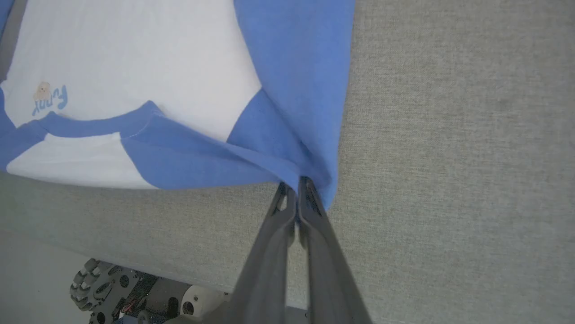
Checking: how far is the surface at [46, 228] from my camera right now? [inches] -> Maybe 8.3in.
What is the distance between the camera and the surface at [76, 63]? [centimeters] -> Looks like 19.2cm.
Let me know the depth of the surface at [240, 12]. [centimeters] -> That's 14.8cm.
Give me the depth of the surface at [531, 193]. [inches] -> About 4.5in from the camera.
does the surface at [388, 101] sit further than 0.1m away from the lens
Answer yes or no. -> Yes
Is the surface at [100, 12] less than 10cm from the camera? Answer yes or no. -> No
